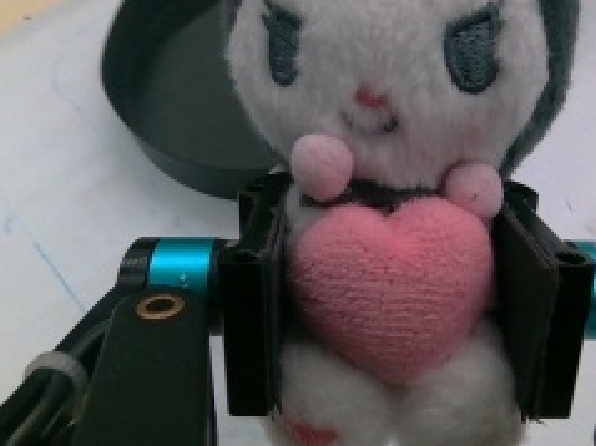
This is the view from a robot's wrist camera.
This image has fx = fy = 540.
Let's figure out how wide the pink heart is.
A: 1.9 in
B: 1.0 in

B: 1.0 in

